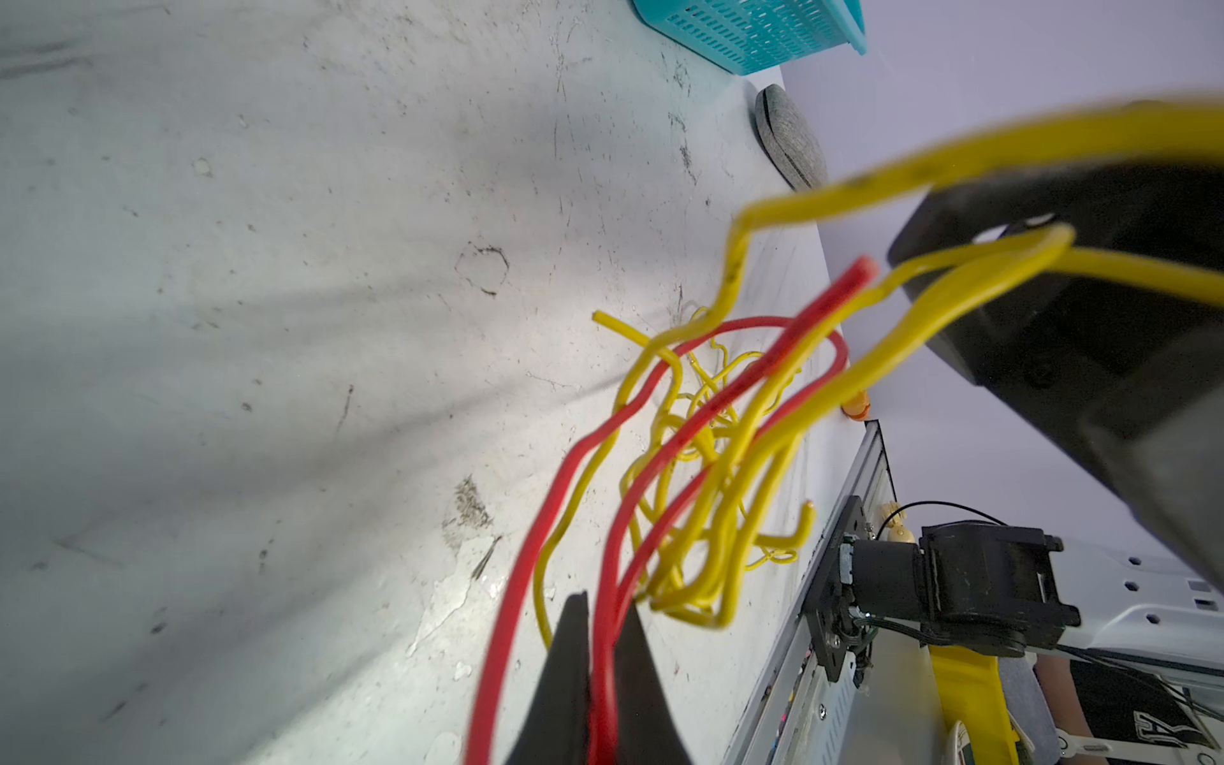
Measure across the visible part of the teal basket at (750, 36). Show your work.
Actual size ≈ 15.4 cm
Opposite edges: (669, 37), (864, 37)
Apparent size = 864 − 669 = 195 px
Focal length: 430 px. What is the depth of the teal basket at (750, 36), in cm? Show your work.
Depth = focal length × actual size ÷ apparent size = 430 × 15.4 ÷ 195 = 34.0 cm
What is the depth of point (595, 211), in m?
0.228
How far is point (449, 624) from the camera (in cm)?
13.9
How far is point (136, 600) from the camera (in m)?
0.092
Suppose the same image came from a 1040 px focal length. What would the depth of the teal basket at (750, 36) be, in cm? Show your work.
Depth = focal length × actual size ÷ apparent size = 1040 × 15.4 ÷ 195 = 82.1 cm
